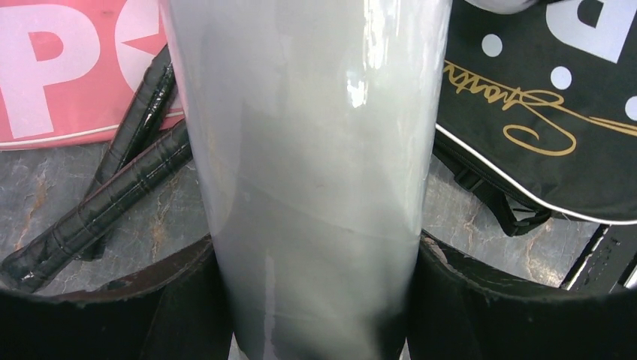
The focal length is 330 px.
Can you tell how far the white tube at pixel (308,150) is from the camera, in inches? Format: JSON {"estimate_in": 2.4}
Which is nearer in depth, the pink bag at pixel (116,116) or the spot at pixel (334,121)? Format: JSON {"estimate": "spot at pixel (334,121)"}
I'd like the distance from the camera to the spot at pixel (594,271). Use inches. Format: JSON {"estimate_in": 12.4}
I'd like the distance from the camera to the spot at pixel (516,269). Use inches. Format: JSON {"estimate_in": 12.1}
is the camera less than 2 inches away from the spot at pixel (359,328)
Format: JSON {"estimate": false}
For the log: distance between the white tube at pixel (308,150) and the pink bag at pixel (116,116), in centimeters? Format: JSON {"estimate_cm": 26.6}
